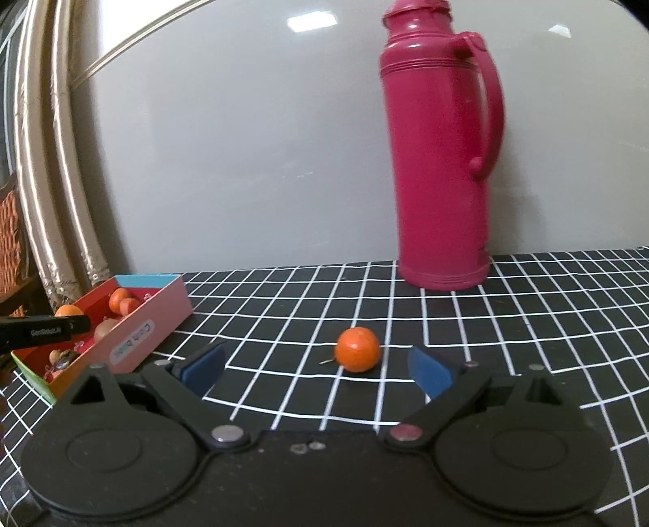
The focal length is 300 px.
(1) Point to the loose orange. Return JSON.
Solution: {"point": [357, 349]}
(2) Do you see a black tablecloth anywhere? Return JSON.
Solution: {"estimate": true}
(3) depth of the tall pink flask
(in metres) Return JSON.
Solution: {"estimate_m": 0.299}
